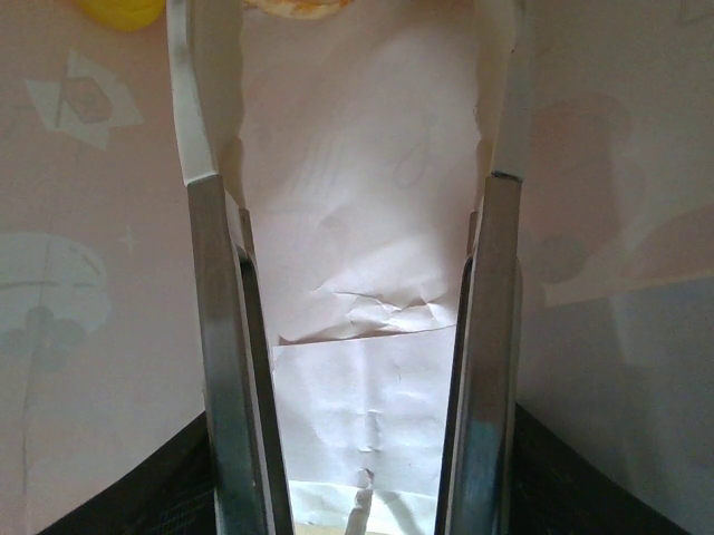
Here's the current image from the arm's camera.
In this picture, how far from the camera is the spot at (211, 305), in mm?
Approx. 77 mm
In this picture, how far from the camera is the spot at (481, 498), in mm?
Approx. 68 mm
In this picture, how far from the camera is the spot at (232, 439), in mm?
Approx. 71 mm
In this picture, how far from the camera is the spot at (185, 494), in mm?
Approx. 65 mm
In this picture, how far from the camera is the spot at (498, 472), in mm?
Approx. 69 mm
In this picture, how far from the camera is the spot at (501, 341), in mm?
Approx. 74 mm
